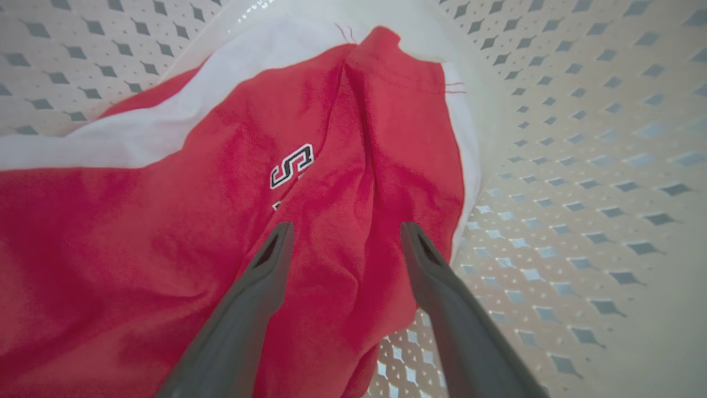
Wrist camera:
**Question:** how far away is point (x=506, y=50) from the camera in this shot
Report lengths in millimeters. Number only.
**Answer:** 135

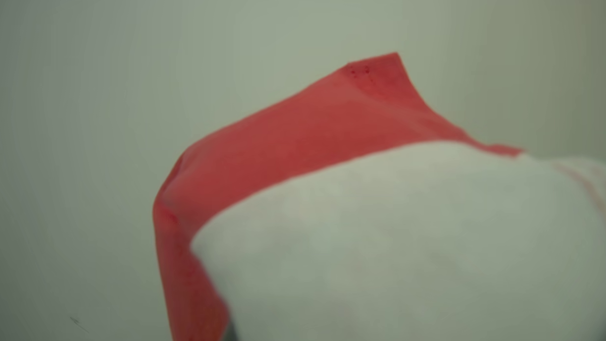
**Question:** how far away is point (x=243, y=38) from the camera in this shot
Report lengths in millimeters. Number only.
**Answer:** 644

